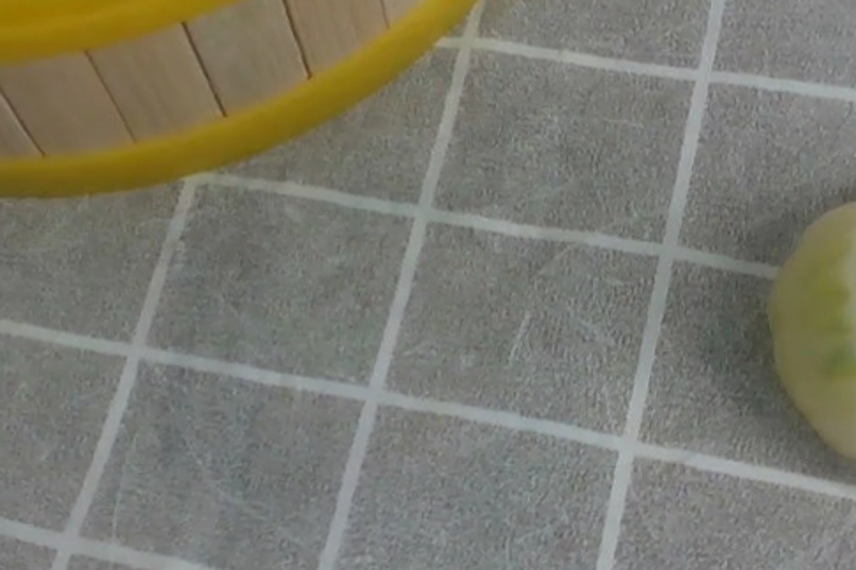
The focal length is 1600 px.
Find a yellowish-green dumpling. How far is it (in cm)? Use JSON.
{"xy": [855, 334], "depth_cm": 27.7}
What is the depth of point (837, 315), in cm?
27.9
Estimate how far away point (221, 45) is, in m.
0.294
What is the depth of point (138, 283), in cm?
32.3
